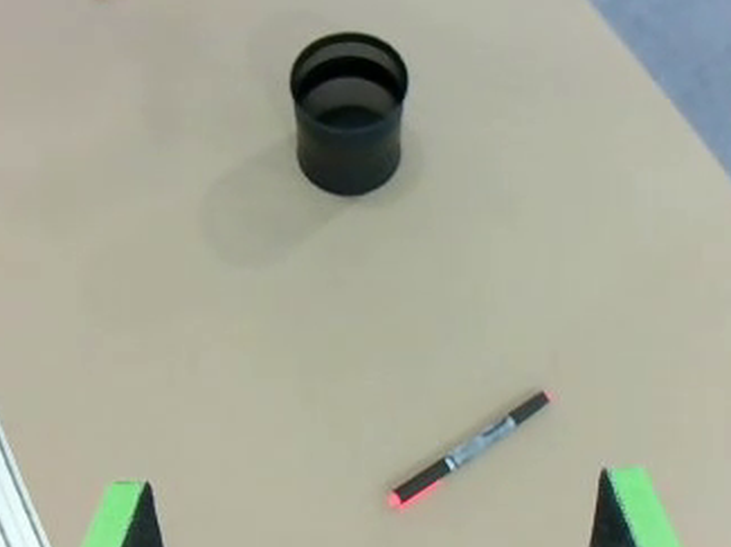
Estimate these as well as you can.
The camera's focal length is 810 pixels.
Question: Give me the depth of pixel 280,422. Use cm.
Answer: 56.4

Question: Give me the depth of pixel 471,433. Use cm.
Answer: 56.2

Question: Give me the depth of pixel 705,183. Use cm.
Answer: 63.2

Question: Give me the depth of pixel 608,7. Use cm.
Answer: 187.7

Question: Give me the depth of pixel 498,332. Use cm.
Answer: 58.8

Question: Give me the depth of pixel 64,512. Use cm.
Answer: 53.7

